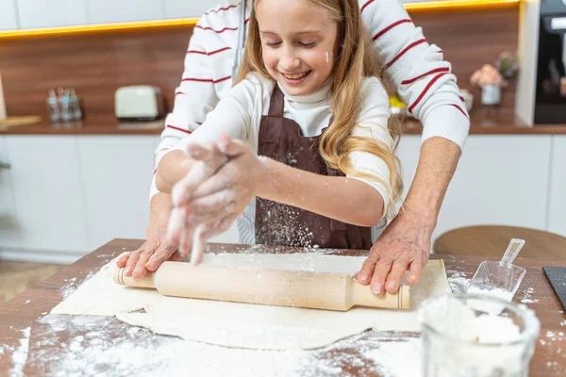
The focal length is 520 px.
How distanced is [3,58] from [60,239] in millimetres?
1247

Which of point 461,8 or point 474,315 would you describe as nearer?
point 474,315

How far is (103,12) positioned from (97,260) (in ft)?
6.38

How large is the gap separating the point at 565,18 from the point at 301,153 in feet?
4.93

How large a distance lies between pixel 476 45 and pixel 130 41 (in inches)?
73.4

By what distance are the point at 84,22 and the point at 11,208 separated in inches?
42.6

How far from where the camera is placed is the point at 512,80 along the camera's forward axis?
8.29 ft

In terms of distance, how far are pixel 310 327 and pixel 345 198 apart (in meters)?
0.22

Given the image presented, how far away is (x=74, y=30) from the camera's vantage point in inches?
116

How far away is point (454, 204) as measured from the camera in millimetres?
2264

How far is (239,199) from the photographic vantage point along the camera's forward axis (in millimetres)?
726

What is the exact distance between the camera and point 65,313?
2.88ft

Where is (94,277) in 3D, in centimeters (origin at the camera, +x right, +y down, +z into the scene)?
(-37, 17, 102)

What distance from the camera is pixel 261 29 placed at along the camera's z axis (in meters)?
1.00

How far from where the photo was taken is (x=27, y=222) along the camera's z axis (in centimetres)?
286

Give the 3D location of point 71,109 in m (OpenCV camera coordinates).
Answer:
(-1.24, -0.46, 3.07)

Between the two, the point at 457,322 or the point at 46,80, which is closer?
the point at 457,322

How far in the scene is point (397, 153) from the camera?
86.7 inches

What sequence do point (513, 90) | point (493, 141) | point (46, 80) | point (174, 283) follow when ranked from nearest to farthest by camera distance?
point (174, 283)
point (493, 141)
point (513, 90)
point (46, 80)

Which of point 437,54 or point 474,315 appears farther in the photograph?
point 437,54

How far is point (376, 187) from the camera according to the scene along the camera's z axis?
36.4 inches

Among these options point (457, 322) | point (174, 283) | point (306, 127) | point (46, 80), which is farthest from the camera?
point (46, 80)

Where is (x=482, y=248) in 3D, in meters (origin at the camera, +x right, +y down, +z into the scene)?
(0.57, 0.17, 1.48)
